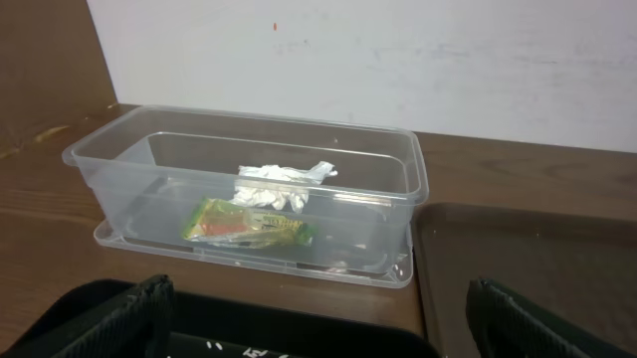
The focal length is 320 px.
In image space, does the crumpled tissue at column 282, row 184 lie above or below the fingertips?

above

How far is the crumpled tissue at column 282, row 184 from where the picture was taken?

258mm

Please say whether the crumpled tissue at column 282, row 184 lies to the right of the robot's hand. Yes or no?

no

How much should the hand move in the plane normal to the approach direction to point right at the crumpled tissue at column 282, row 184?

30mm to the left and 45mm down

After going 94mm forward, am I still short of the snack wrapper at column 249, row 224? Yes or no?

yes

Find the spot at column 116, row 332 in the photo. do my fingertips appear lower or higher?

higher

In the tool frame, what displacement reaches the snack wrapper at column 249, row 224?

65mm to the left, 95mm down and 178mm forward

